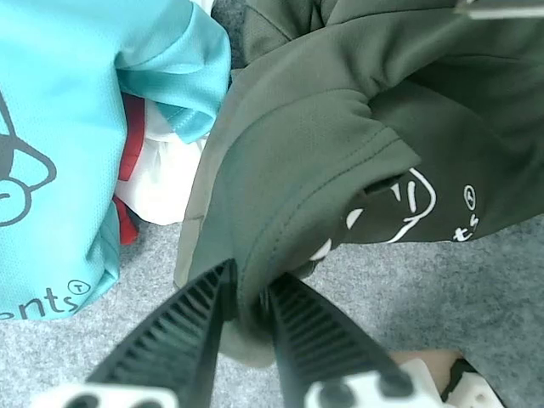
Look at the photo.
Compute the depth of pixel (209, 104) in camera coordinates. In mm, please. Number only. 192
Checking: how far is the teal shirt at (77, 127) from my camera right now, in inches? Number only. 6.5
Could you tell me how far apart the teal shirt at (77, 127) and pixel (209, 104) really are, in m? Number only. 0.061
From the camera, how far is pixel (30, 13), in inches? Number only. 5.2
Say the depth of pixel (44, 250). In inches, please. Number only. 7.5
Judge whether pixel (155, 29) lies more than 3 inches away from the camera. Yes.
